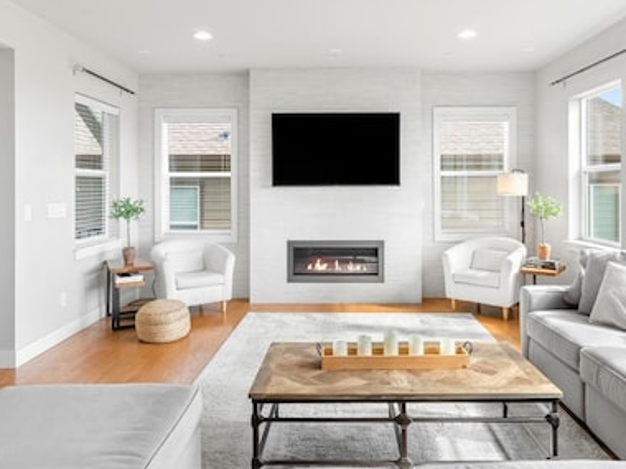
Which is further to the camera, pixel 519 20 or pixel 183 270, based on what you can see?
pixel 183 270

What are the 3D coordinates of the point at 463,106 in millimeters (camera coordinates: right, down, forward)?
(1815, -1547, 5713)

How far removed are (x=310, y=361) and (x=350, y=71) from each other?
3.81 metres

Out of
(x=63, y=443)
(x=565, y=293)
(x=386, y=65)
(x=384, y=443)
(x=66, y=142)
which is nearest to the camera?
(x=63, y=443)

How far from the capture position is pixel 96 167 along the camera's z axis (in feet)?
17.1

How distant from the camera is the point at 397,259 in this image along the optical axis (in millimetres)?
5631

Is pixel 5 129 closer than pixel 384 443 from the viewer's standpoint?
No

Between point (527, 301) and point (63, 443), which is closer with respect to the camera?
point (63, 443)

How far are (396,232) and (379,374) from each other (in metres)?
3.35

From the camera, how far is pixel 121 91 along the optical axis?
5455 mm

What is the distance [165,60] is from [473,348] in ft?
14.0

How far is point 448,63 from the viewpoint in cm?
522

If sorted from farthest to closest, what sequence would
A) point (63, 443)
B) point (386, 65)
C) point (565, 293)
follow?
point (386, 65) > point (565, 293) > point (63, 443)

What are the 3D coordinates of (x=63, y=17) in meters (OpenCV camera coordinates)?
(-1.98, -1.74, 3.87)

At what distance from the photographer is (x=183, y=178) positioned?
6.07 m

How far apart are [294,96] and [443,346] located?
12.4 ft

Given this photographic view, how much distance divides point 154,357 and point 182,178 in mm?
2636

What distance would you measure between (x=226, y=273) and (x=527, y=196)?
3.62m

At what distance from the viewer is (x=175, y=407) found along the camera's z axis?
1.93 metres

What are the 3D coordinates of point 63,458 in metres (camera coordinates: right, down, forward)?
(-0.74, 0.66, 1.58)

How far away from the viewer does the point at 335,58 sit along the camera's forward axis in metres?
5.02

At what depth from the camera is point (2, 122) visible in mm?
3711

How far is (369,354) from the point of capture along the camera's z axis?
2.54m
